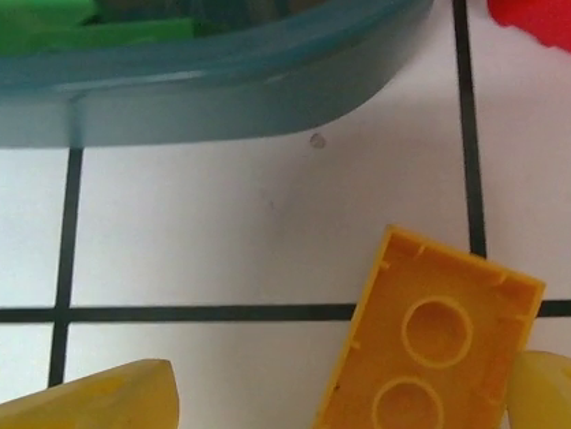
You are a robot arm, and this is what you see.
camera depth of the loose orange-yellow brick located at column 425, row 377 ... 11.7 centimeters
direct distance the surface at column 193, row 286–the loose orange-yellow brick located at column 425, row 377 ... 5.7 centimeters
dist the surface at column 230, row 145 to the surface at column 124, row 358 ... 5.6 centimeters
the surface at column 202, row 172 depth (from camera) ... 13.6 centimeters
